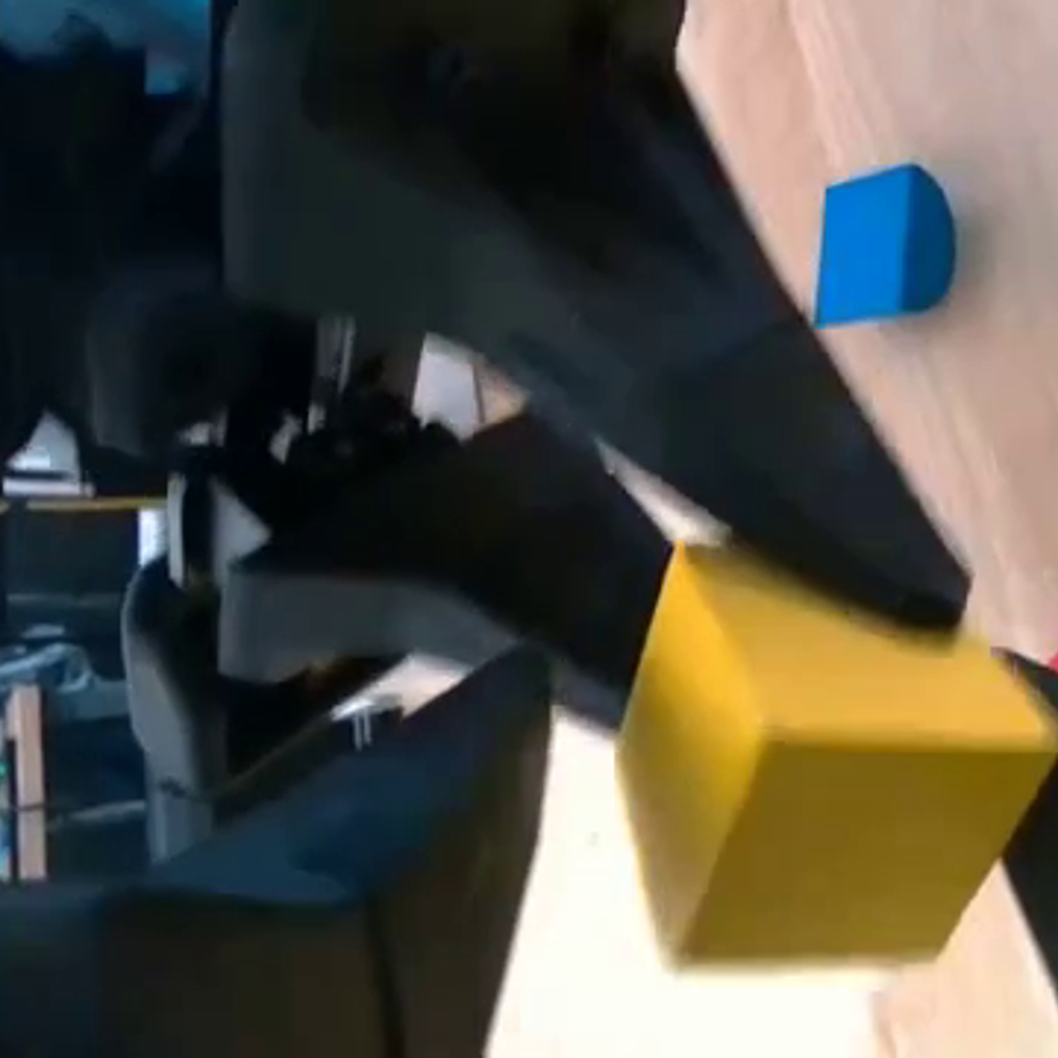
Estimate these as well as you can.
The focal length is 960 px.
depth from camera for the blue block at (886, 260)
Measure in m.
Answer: about 0.242 m
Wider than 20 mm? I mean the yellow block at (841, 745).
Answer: yes
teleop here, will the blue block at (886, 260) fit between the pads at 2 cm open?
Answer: no
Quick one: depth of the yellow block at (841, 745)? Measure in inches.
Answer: about 3.0 in
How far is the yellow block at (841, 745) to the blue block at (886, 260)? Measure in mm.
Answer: about 192 mm
